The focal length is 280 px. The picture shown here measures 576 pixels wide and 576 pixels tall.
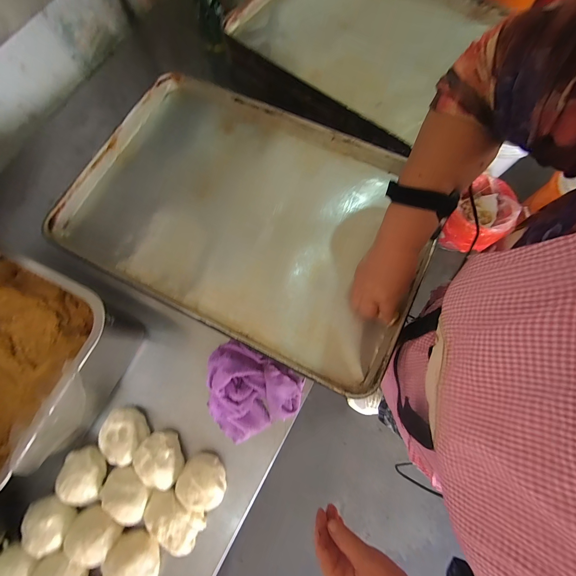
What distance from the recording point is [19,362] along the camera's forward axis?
1.331 feet

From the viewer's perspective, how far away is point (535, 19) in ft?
0.74

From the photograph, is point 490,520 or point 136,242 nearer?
point 490,520

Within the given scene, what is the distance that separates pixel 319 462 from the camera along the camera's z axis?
1.18m

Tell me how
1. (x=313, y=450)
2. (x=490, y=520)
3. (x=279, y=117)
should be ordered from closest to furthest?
1. (x=490, y=520)
2. (x=279, y=117)
3. (x=313, y=450)

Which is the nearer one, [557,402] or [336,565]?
[557,402]

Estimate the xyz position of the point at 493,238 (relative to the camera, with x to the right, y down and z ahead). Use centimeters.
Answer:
(83.5, -20.0, 112.4)

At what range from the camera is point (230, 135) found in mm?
528

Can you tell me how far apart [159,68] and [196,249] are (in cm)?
60.7

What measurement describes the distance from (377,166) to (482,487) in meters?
0.48

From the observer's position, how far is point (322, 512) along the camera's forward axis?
1.154ft

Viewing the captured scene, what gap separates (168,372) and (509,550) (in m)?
0.47

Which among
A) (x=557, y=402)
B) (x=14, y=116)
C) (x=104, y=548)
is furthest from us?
(x=14, y=116)

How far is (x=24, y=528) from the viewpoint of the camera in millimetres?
397

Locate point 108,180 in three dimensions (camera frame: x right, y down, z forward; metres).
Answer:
(-0.333, -0.200, 0.513)

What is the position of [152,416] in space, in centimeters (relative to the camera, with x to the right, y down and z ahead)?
(-22.9, 21.6, 46.6)

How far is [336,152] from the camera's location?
1.716 feet

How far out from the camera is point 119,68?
2.289ft

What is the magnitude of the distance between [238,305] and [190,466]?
9.67 inches

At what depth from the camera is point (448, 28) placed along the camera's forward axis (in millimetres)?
581

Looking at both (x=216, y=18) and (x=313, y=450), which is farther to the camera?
(x=313, y=450)

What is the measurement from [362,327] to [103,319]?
14.47 inches

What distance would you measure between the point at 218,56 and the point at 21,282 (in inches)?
25.03
